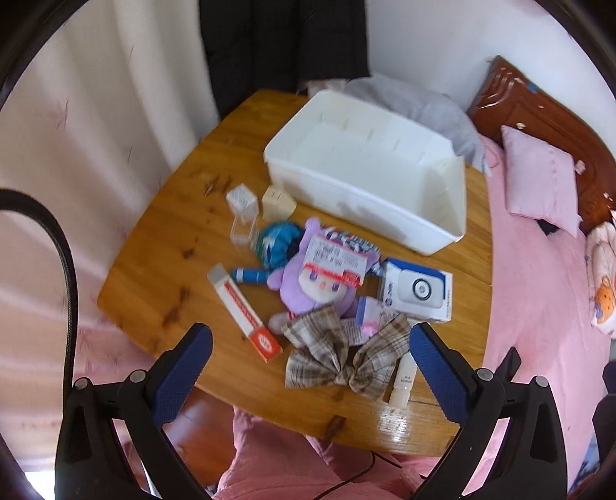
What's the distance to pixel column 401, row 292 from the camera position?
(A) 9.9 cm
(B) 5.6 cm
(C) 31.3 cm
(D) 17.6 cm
(C)
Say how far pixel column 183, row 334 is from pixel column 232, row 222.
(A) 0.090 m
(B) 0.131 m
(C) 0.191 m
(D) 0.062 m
(C)
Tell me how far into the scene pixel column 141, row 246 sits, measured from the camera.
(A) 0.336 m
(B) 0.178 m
(A)
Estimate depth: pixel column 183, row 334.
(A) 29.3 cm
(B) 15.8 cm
(A)
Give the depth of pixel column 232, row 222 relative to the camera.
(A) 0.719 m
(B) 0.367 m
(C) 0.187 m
(B)
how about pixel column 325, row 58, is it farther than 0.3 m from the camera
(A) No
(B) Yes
(B)
